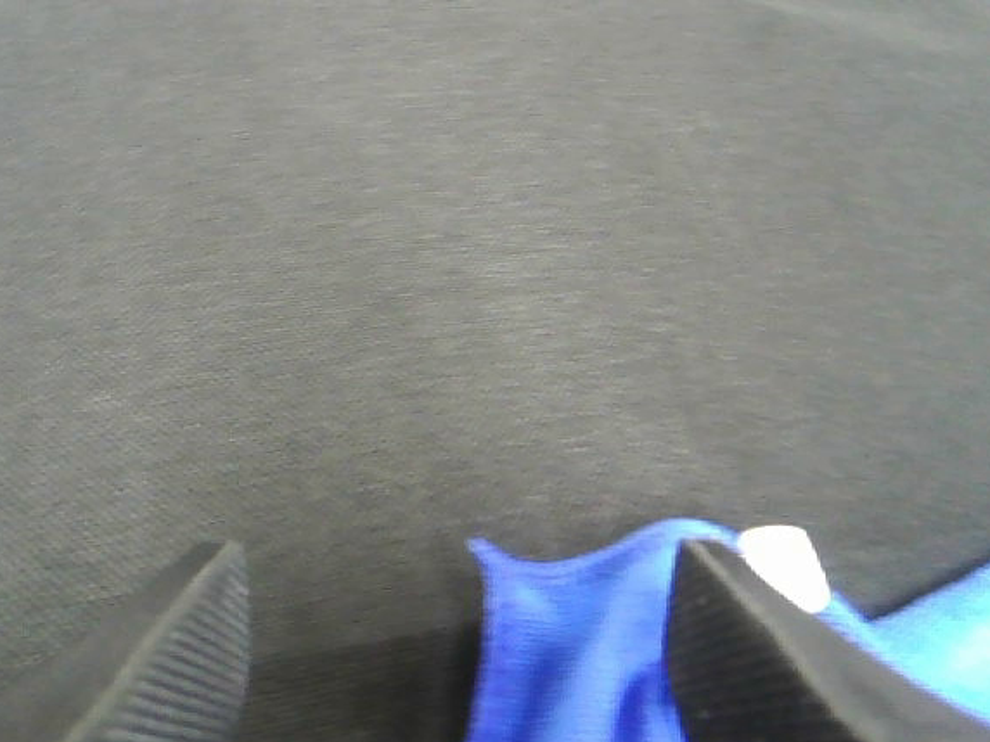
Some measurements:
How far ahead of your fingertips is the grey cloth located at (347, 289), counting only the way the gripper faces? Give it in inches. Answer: approx. 5.0 in
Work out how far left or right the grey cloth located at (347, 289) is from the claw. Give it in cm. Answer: left: 2.8 cm
